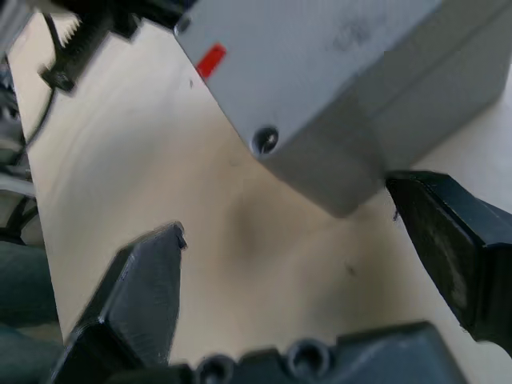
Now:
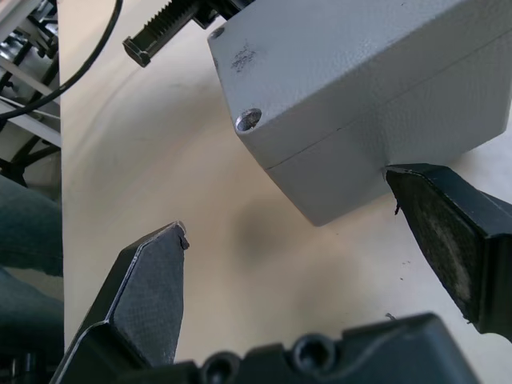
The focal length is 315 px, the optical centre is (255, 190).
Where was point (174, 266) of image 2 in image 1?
on the gripper
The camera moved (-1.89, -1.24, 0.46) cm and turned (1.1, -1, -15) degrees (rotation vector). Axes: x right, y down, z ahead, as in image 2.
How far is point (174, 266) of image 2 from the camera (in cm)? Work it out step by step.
In image 1: it moves with the camera, so can't triangulate
Depth ~ 9.3 cm
